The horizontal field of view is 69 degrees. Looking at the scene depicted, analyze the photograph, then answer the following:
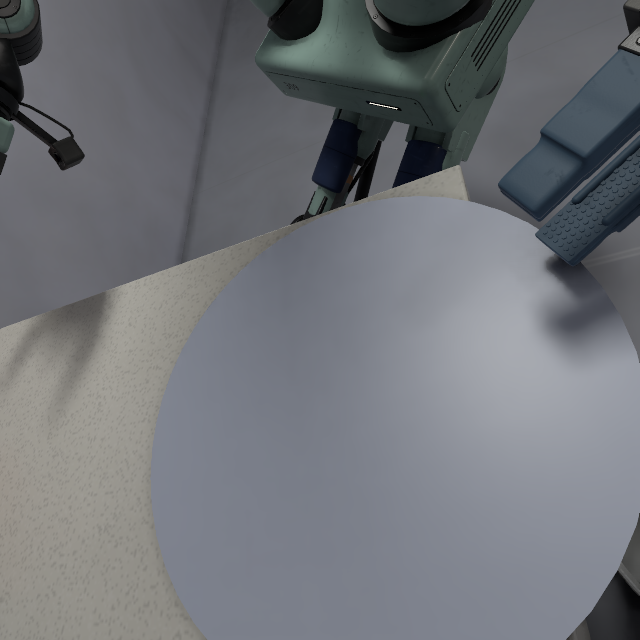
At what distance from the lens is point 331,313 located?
34.5 centimetres

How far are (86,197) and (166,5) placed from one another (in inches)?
49.65

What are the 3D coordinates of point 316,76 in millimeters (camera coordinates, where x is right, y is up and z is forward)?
(-5, 358, 685)

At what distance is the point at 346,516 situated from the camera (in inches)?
10.66

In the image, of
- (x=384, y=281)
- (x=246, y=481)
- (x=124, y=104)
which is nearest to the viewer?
(x=246, y=481)

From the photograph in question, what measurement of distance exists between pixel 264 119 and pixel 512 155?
1.090 meters

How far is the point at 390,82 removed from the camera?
1.920 feet

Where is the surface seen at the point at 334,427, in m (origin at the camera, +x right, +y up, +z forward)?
(0.009, -0.069, 0.301)

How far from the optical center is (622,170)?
253 mm

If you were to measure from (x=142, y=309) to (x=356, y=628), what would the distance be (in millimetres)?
363

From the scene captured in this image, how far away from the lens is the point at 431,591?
0.234 meters

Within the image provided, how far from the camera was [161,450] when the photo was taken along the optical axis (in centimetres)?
35.7

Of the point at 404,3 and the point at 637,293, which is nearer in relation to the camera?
the point at 404,3

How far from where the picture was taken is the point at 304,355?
0.338 metres

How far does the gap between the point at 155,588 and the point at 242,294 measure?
22.8cm

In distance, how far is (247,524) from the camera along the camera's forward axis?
297 mm

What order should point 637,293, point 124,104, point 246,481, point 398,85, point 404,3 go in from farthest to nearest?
1. point 124,104
2. point 637,293
3. point 398,85
4. point 404,3
5. point 246,481

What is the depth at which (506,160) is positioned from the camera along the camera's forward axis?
1.297 meters

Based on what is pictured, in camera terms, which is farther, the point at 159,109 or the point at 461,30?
the point at 159,109

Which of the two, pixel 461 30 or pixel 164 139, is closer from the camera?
pixel 461 30

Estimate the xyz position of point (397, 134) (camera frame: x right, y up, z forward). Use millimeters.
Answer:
(257, 616, 1548)

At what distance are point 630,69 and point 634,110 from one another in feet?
0.068

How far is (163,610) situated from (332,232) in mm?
302
